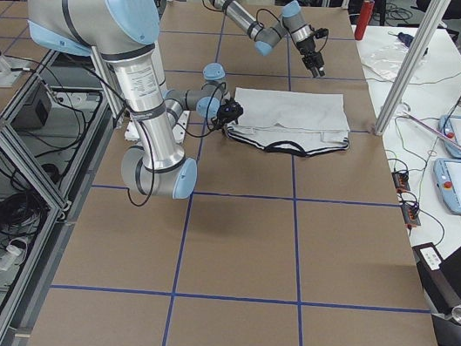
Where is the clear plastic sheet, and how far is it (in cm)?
(387, 58), 197.1 cm
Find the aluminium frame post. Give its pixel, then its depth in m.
(435, 14), 1.015 m
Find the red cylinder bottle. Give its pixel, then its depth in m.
(365, 15), 1.982 m
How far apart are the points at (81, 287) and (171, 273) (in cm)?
28.8
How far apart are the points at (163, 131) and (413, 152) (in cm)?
125.8
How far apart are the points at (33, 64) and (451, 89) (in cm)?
234.0
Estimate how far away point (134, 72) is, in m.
0.685
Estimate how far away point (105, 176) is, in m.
1.299
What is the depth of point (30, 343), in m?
0.940
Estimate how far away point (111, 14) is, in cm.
59.0
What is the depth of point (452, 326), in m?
1.030
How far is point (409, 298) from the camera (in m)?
1.016
